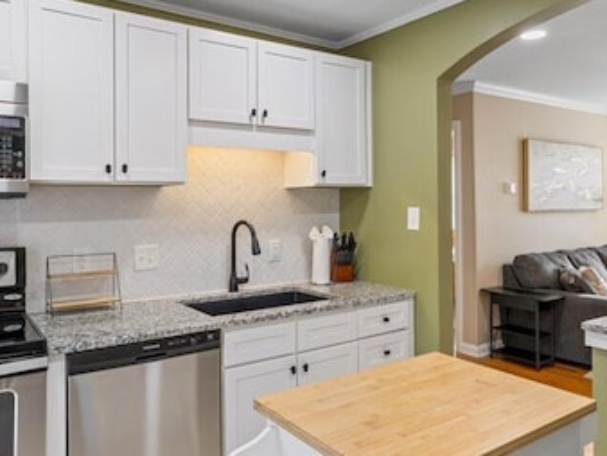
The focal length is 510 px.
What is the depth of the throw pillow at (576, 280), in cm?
469.5
